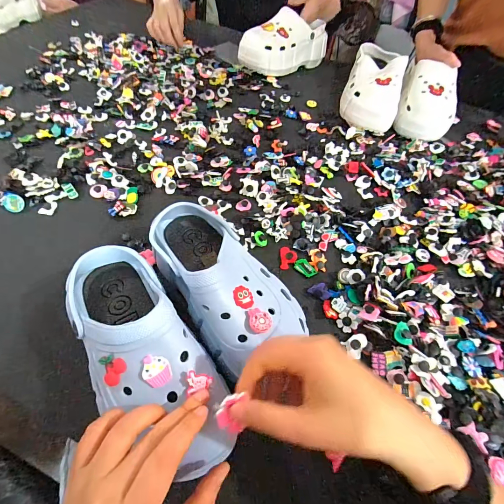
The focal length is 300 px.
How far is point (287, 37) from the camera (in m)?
0.691
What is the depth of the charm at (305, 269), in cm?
42.0
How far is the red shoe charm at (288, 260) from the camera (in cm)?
42.8
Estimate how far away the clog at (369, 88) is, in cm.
65.3
